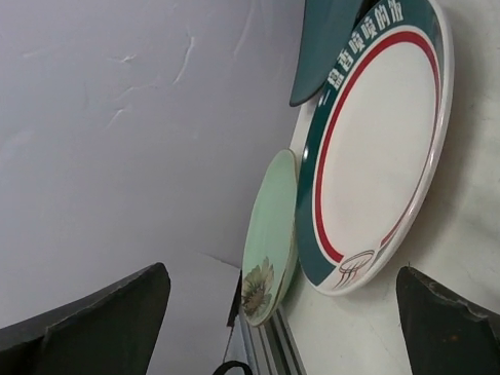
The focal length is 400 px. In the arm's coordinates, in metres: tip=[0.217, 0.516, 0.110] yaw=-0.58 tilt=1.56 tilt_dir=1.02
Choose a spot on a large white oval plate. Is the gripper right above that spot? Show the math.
Large white oval plate: pixel (382, 113)
Where the gripper would land: (471, 314)
Gap right in the image ≈ -0.015 m
Gap up in the image ≈ 0.154 m
Image right, in the arm's axes = (cos(yaw), sin(yaw)) = (cos(-0.58), sin(-0.58)) = (0.836, -0.548)
Image up, in the arm's axes = (-sin(yaw), cos(yaw)) = (0.548, 0.836)
Move = gap right × image right + gap up × image up = -0.015 × (0.836, -0.548) + 0.154 × (0.548, 0.836) = (0.072, 0.137) m
Goal = tip + move = (0.217, 0.516) + (0.072, 0.137) = (0.289, 0.653) m
Distance to move = √(0.072² + 0.137²) = 0.155 m
Lined up (within 0.02 m)? 0.155 ≥ 0.02, so no
